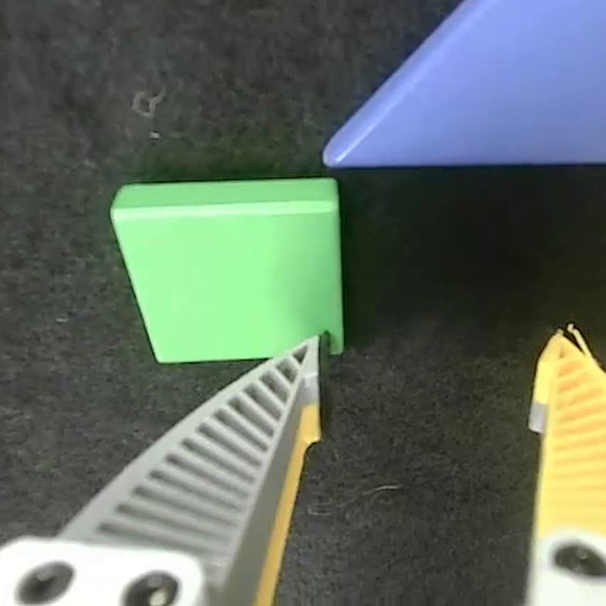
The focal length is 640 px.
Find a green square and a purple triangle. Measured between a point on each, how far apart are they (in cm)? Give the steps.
Green square: at (227, 269), depth ≈ 10.8 cm
Purple triangle: at (544, 64), depth ≈ 8.8 cm
Offset across the image ≈ 5.5 cm
Depth offset = 10.8 − 8.8 = 2.0 cm
Total distance = √(offset across the image² + depth offset²) = √(5.5² + 2.0²) = 5.9 cm
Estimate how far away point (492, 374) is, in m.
0.131
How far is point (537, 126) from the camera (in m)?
0.093
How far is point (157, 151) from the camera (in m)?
0.104
